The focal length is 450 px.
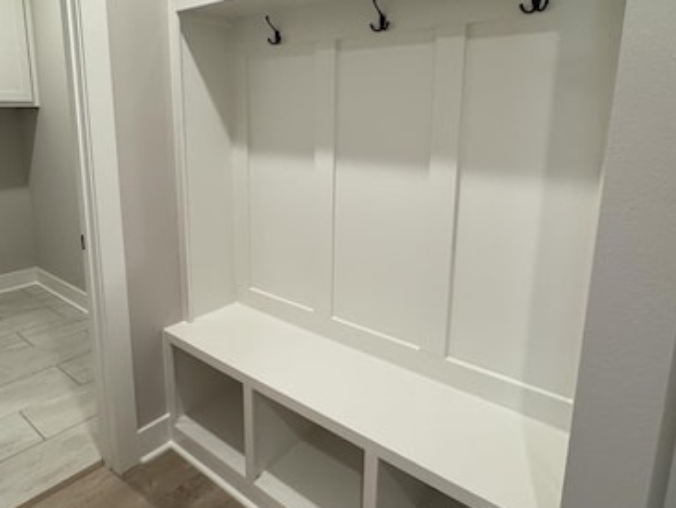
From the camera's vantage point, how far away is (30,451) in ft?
6.26

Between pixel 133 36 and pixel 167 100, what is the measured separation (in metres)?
0.25

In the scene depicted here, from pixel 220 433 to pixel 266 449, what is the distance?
29cm

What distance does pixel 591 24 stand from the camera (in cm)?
107

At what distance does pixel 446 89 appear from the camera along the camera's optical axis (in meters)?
1.29

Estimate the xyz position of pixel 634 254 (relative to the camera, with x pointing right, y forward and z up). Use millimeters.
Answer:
(487, 809, 9)

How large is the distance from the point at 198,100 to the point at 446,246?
108 cm

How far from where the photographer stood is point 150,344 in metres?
1.81

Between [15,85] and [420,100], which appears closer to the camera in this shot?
[420,100]

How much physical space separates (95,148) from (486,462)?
150 cm

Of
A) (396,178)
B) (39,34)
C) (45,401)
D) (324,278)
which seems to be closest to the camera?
(396,178)

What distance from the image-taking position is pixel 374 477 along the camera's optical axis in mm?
1328

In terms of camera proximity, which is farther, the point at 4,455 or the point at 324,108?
the point at 4,455

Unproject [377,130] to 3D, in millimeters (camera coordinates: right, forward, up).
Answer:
(121, 1470, 418)

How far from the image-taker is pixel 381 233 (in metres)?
1.56

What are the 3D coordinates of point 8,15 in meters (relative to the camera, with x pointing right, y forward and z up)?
(-2.26, 2.71, 1.63)

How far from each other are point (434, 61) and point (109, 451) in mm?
1872

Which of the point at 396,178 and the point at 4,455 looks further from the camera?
the point at 4,455

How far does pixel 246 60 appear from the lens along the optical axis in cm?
172

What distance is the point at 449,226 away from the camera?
4.58ft

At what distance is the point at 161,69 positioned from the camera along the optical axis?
62.4 inches

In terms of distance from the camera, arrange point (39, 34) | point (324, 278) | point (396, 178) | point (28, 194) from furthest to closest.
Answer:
point (28, 194) → point (39, 34) → point (324, 278) → point (396, 178)

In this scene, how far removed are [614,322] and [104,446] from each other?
6.10ft
